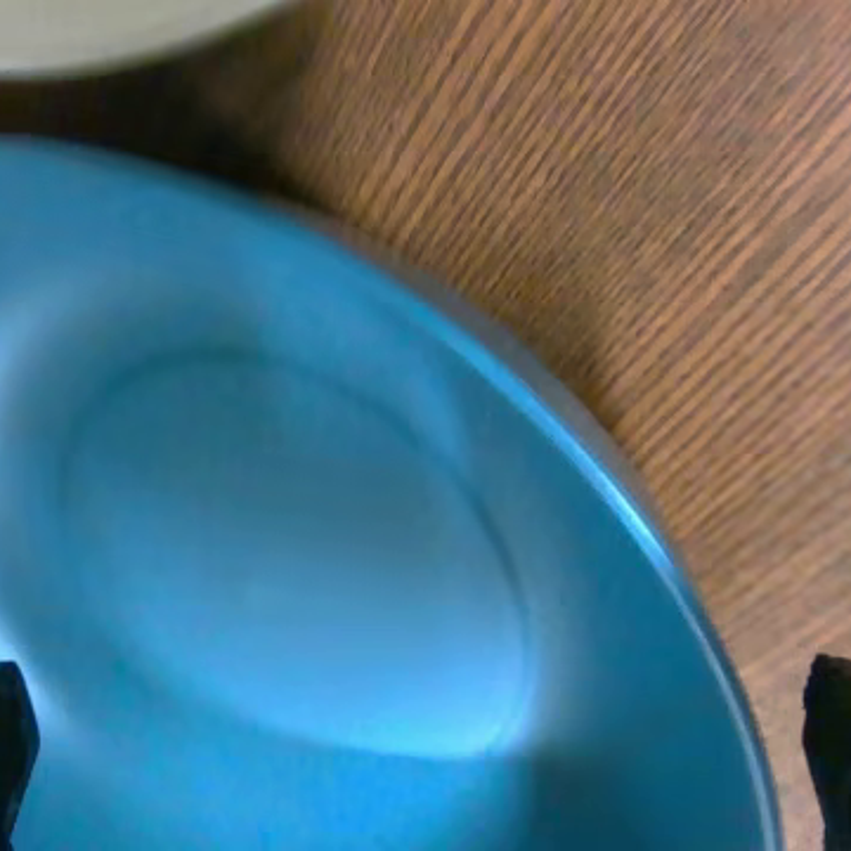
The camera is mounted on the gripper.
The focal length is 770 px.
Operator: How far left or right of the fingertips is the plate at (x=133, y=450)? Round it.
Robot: About 6 centimeters to the left.
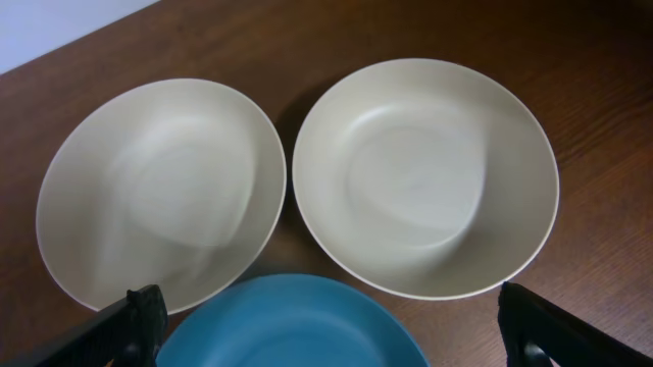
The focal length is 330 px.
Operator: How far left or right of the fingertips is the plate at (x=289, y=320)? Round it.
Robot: About 3 centimeters to the left.
